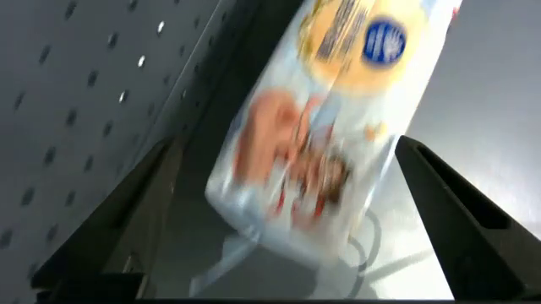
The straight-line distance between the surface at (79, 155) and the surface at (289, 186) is 139 millimetres.
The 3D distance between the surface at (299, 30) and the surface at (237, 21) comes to 134 millimetres.
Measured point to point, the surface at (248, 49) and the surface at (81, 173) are 180 millimetres apart.
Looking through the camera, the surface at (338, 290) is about 212 millimetres away.
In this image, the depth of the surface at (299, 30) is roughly 146 millimetres.
